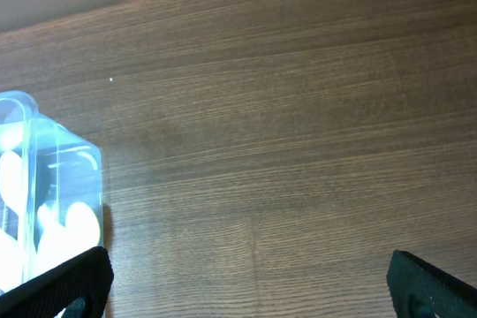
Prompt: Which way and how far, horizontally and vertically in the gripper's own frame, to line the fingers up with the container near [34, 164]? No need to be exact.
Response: Left by 22 cm; down by 5 cm.

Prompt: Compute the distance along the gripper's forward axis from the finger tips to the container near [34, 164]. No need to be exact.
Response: 18 cm.

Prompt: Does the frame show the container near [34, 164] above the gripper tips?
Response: Yes.

